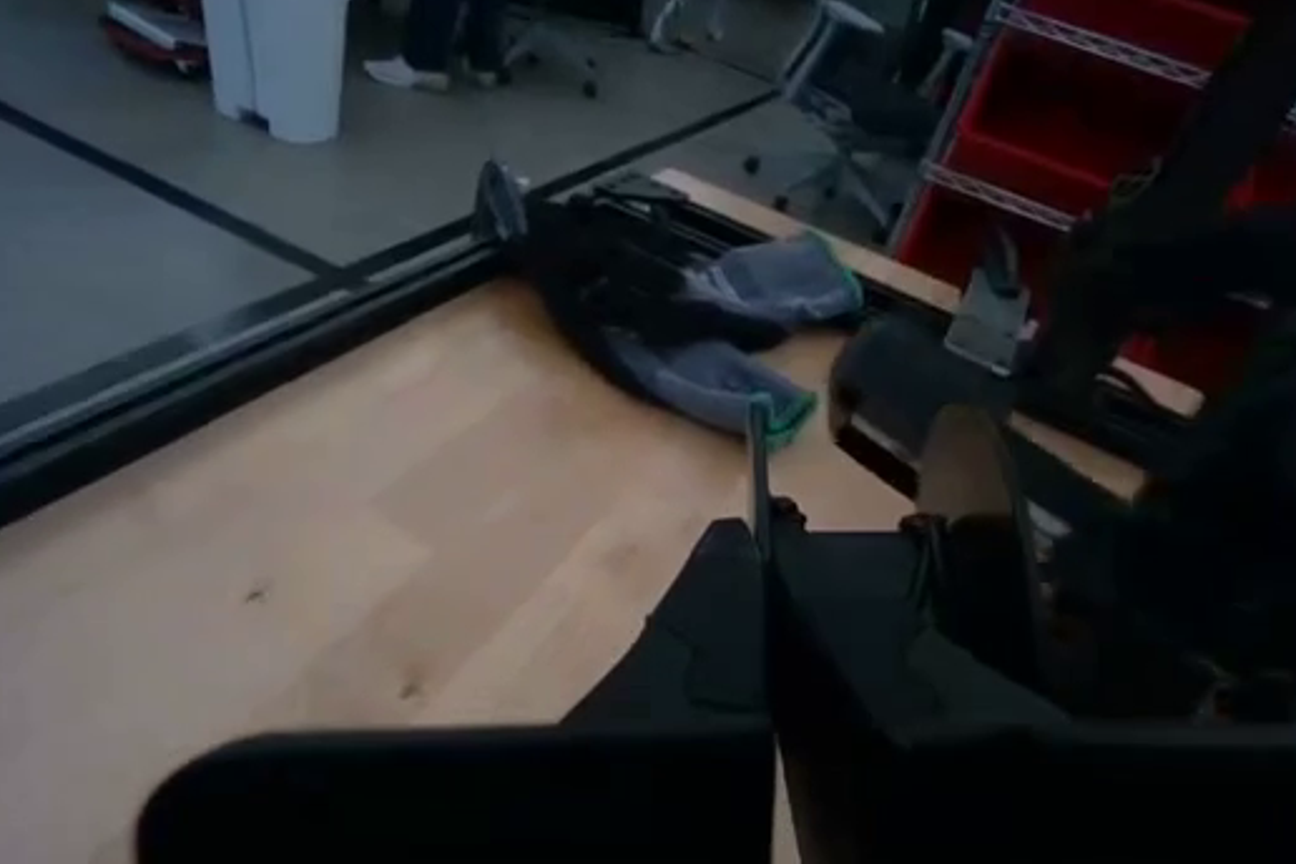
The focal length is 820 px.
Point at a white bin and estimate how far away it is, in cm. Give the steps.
Location: (270, 64)
Endpoints: (212, 51), (342, 51)
Apparent span = 342 - 212 = 130 px
Actual span ~ 35.7 cm
Distance = focal length * actual span / apparent span = 820 * 35.7 / 130 = 225.2 cm
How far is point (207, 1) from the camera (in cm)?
218.7
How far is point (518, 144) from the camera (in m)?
2.83
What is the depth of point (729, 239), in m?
0.65
